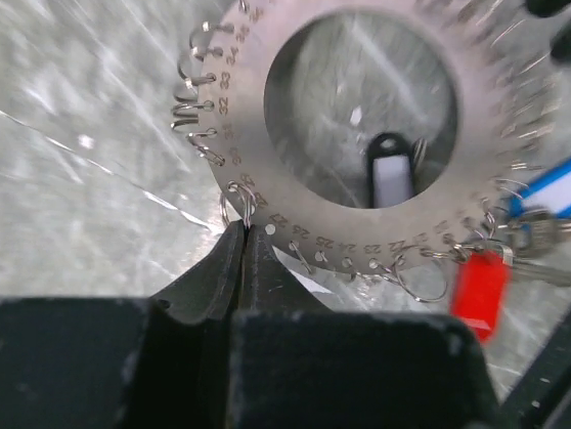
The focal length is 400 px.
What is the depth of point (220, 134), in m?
0.19
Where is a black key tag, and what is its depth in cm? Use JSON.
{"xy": [391, 173], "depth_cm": 18.6}
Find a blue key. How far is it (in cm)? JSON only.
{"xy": [564, 190], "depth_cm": 18.2}
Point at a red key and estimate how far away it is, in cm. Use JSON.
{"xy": [484, 274], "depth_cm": 18.5}
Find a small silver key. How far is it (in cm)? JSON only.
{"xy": [536, 231], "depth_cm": 18.6}
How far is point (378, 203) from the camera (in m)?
0.19
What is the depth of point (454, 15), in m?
0.17
